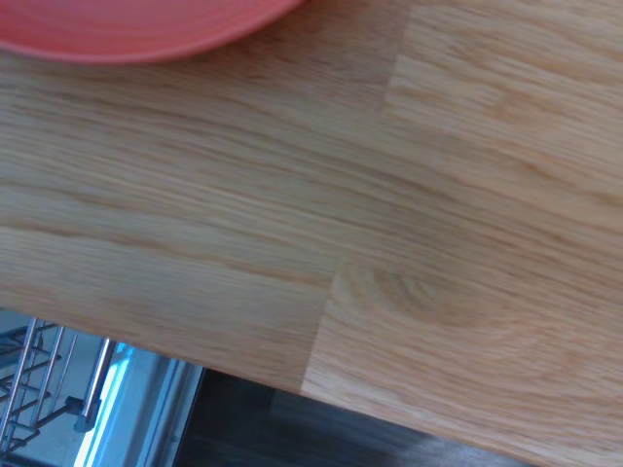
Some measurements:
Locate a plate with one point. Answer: x=137, y=24
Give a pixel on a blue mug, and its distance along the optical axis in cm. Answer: not in view
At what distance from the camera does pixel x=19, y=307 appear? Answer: 27.2 centimetres
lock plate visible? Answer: no
